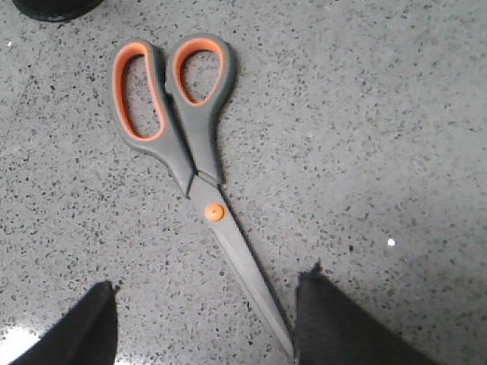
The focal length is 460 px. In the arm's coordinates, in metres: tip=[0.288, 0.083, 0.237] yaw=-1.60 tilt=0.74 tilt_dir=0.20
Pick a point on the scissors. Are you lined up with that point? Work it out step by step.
Scissors: at (184, 140)
Going straight down, the gripper lands at: (261, 333)
Offset right in the picture ≈ -0.036 m
Offset up in the picture ≈ 0.107 m
Picture right, in the arm's axes = (cos(yaw), sin(yaw)) = (cos(-1.60), sin(-1.60)) = (-0.029, -1.000)
Picture up, in the arm's axes = (-sin(yaw), cos(yaw)) = (1.000, -0.029)
Move = offset right × picture right + offset up × picture up = -0.036 × (-0.029, -1.000) + 0.107 × (1.000, -0.029) = (0.108, 0.033) m
New position = tip + move = (0.288, 0.083) + (0.108, 0.033) = (0.396, 0.116) m
Distance to move = √(0.108² + 0.033²) = 0.113 m
Lined up (within 0.02 m)? 0.113 ≥ 0.02, so no
